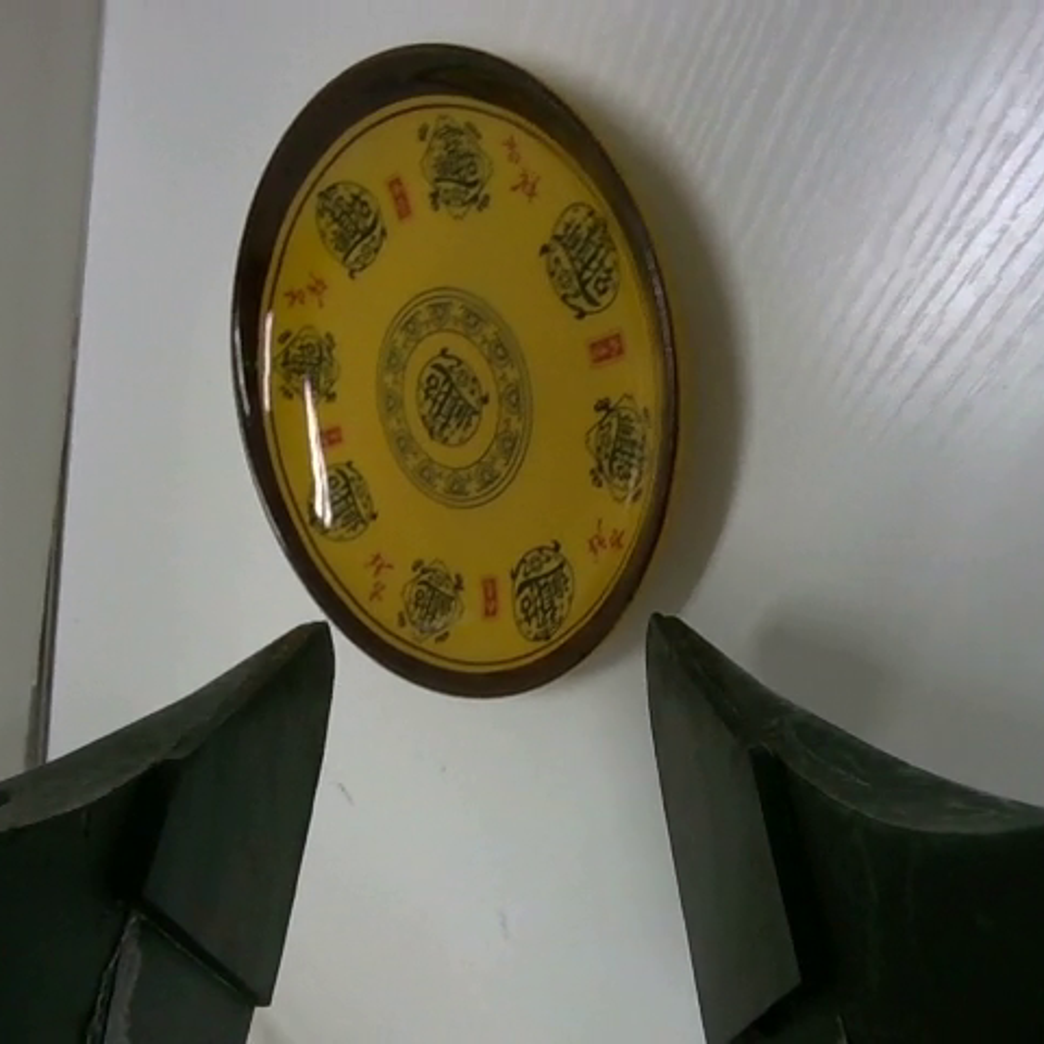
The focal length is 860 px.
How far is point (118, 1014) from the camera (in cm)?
7.1
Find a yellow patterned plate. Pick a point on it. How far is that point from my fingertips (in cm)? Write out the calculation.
Where the fingertips would meet: pixel (489, 639), depth: about 14.9 cm
Yellow patterned plate: pixel (455, 342), depth: about 20.7 cm
Ahead = object depth - fingertip depth = 20.7 - 14.9 = 5.8 cm
Right of the fingertips: about -1.0 cm
Down from the fingertips: about -6.4 cm
Total distance = sqrt(ahead^2 + right^2 + down^2) = sqrt(5.8^2 + (-1.0)^2 + (-6.4)^2) = 8.7 cm
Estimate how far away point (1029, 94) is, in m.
0.129
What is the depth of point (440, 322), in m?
0.209
